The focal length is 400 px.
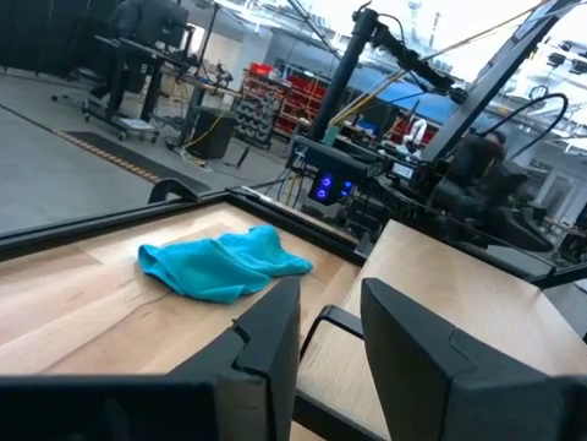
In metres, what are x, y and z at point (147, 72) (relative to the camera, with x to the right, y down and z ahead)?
(-1.895, -1.909, 5.135)

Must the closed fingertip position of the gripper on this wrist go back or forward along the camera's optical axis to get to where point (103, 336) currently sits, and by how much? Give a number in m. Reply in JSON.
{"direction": "forward", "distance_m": 0.259}

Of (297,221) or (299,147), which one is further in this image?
(299,147)

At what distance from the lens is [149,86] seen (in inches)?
203.92

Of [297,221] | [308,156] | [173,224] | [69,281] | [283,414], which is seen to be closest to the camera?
[283,414]

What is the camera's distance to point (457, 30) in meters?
5.044

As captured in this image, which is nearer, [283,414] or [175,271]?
[283,414]

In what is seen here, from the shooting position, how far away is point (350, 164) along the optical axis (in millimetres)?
1190

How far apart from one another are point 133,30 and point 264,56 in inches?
68.97

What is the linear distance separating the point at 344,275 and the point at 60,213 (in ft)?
8.184

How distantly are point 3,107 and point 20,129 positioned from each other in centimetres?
68.1

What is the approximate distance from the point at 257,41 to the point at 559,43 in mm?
3877

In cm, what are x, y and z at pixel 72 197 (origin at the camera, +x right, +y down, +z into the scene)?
(-160.4, -16.4, 287.0)

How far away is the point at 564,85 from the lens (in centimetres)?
484.9

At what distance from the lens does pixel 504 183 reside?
56.2cm

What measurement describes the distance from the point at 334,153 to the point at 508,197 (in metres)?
0.707

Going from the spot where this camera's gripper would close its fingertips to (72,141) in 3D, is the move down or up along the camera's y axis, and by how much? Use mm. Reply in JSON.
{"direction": "up", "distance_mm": 812}

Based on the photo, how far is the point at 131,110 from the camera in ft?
18.170

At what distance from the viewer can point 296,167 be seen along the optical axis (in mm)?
1443

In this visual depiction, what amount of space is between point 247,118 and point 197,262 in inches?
209.15

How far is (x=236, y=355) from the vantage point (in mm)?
64

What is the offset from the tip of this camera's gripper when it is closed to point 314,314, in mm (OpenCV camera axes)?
(19, 111, 445)

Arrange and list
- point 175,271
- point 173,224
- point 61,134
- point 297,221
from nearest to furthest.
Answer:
1. point 175,271
2. point 173,224
3. point 297,221
4. point 61,134

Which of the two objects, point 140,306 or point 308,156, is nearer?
point 140,306

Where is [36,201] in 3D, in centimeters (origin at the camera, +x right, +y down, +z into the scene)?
(-171.8, -12.6, 263.1)

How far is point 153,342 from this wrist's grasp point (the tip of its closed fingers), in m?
0.330

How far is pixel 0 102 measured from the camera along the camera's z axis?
4.185 meters
